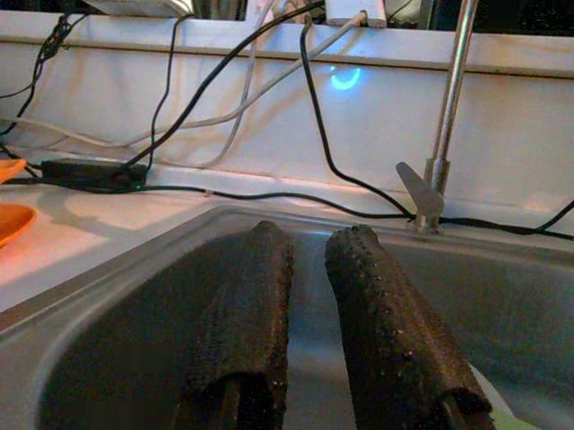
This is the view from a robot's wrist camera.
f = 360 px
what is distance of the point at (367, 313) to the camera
It's roughly 2.8in from the lens.
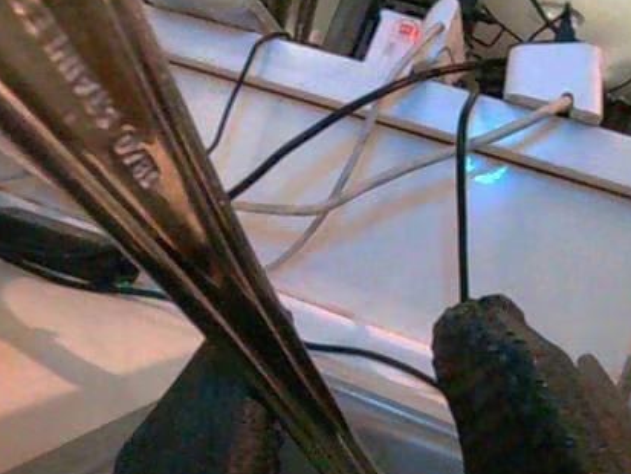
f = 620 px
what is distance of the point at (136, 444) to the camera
It's roughly 2.7in from the lens.
